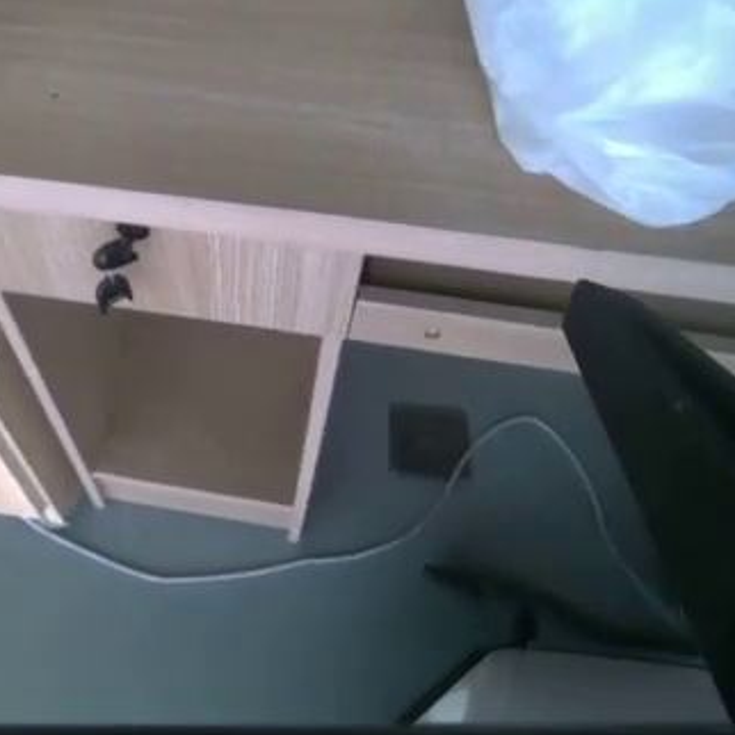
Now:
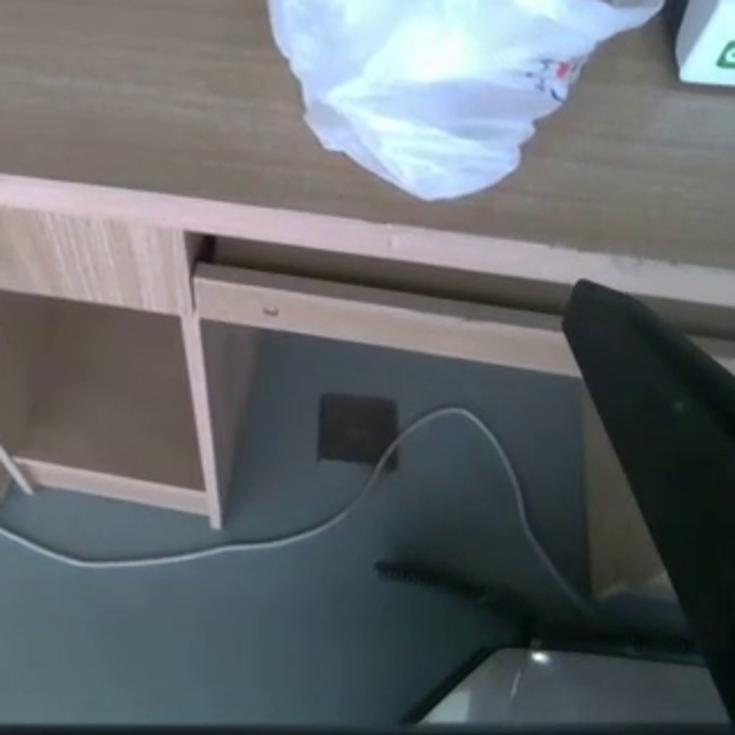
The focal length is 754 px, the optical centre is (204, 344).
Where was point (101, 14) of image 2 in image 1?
[260, 28]
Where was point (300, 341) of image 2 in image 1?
[367, 349]
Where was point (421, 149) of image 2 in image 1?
[655, 175]
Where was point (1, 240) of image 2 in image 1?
[157, 263]
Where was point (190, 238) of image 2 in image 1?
[365, 262]
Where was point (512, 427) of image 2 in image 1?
[586, 436]
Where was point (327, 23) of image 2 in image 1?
[550, 44]
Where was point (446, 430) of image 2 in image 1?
[517, 438]
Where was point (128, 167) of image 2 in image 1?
[322, 191]
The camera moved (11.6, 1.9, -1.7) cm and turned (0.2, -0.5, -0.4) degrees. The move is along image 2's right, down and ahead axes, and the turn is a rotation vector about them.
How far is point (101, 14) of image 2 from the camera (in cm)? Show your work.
Same point in image 1: (260, 28)
Lens distortion: small
Without the rotation = (260, 28) rotated by (-0.2, 0.5, 0.4) degrees = (269, 31)
Shift in x = 269 - 101 = 168 px
Pixels from centre = 269 - 204 = 65 px
Depth = (focal length * move right - pixels from centre * move ahead) / shift = (754 * 11.6 - 65 * (-1.7)) / 168 = (8746.4 - (-110.5)) / 168 = 8856.9 / 168 = 52.7 cm
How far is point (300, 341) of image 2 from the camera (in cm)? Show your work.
Same point in image 1: (367, 349)
Lens distortion: small
Without the rotation = (367, 349) rotated by (-0.2, 0.5, 0.4) degrees = (374, 353)
Shift in x = 374 - 300 = 74 px
Pixels from centre = 374 - 204 = 170 px
Depth = (focal length * move right - pixels from centre * move ahead) / shift = (754 * 11.6 - 170 * (-1.7)) / 74 = (8746.4 - (-289)) / 74 = 9035.4 / 74 = 122.1 cm
